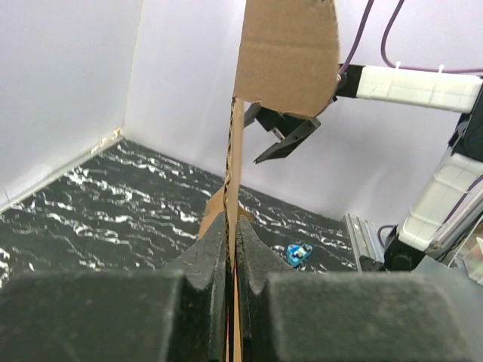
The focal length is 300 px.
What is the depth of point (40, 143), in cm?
59.8
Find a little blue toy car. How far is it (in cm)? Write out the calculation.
Location: (297, 253)
Edge pixels: (299, 244), (299, 265)
Span in the image = 265 − 244 = 21 px
Real span ≈ 4.9 cm
Distance from the camera = focal length × real span ÷ span in the image = 300 × 4.9 ÷ 21 = 70.0 cm
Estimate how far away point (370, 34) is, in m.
0.68
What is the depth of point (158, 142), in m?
0.93
